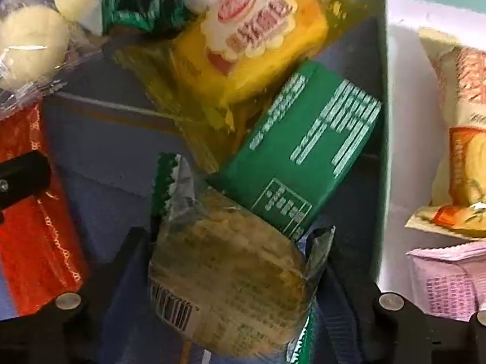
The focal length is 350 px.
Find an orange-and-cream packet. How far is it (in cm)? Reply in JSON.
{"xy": [484, 141], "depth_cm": 9.9}
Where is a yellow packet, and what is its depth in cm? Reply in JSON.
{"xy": [253, 39], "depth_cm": 13.3}
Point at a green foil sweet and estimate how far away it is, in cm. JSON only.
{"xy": [146, 5], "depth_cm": 15.4}
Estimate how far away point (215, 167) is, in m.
0.142
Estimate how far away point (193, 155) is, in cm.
15.0
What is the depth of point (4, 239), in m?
0.142
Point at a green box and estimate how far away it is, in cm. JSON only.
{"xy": [304, 152], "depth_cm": 12.8}
